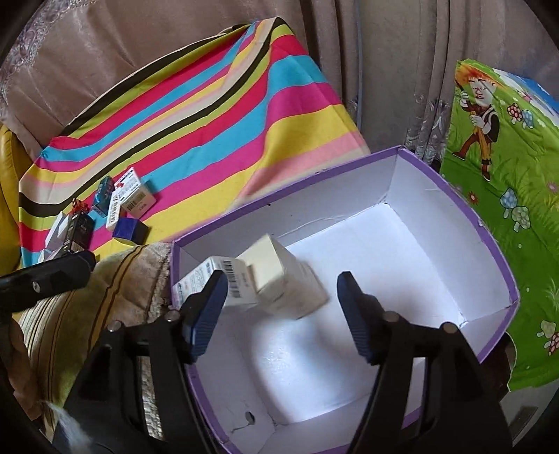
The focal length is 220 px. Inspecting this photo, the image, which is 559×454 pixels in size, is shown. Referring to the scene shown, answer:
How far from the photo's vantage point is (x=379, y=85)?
0.625 m

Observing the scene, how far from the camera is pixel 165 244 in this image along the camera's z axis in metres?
0.219

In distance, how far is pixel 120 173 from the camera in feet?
1.109

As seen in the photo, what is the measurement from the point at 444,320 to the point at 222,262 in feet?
0.935

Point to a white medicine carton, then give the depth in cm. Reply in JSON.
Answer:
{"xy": [241, 283], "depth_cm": 15.7}

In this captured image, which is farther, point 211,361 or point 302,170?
point 302,170

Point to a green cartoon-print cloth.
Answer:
(507, 175)

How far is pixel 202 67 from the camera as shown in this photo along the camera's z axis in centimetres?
50.1

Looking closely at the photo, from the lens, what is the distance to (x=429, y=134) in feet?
2.476

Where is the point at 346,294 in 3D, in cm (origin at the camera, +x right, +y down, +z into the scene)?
(3.2, 3.9, 10.0)

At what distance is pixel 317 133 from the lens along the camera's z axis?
23.9cm

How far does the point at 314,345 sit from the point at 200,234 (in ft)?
0.610

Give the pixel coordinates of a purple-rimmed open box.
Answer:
[493,247]

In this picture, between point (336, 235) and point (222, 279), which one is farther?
point (336, 235)

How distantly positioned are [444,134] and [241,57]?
85.6 cm

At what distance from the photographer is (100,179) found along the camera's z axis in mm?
356

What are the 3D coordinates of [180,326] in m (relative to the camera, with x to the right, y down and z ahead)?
(-0.041, 0.043, 0.070)

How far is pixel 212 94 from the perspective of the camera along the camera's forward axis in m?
0.431

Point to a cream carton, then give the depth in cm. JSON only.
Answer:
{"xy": [276, 272], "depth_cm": 16.1}

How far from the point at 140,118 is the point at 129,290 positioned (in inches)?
22.60

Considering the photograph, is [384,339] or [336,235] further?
[336,235]
